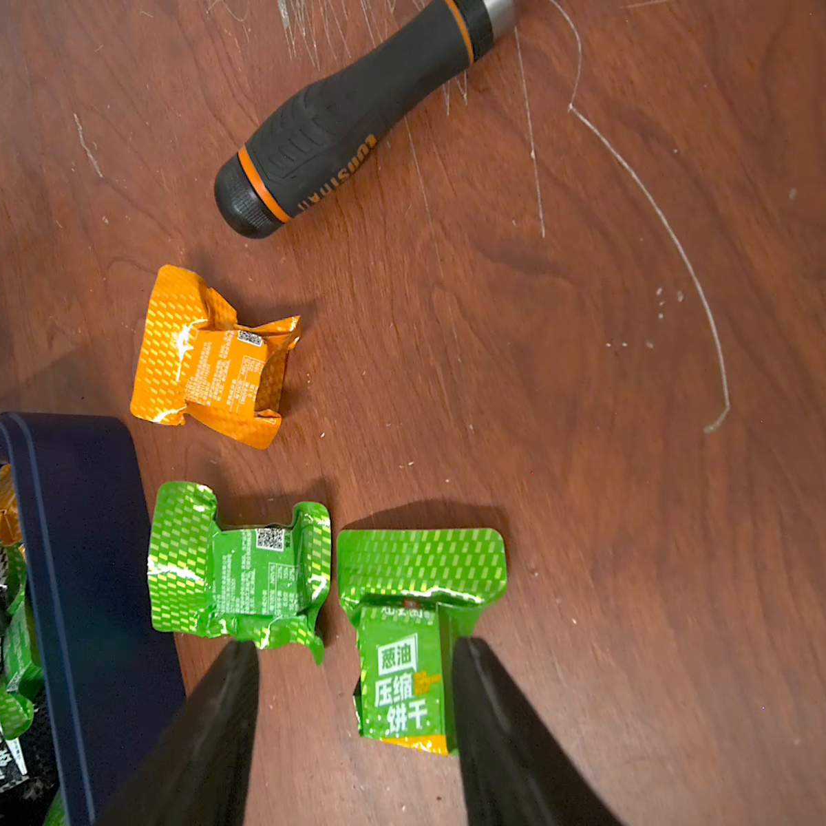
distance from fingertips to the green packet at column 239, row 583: 0.109m.
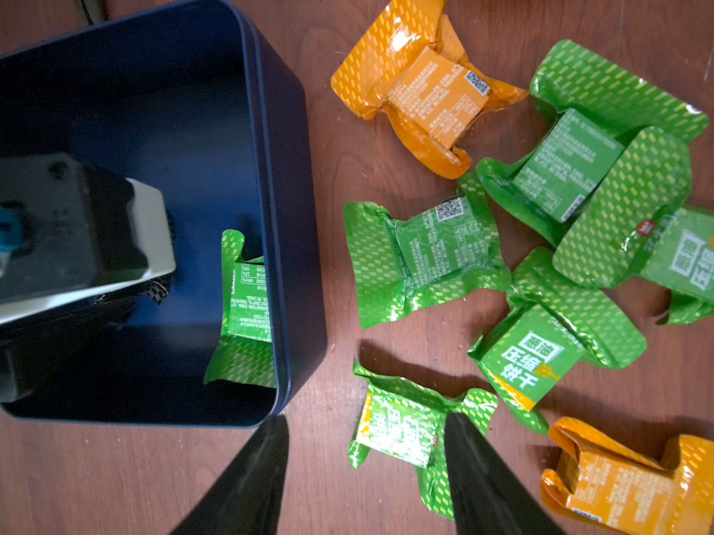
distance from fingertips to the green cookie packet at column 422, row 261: 0.086m.
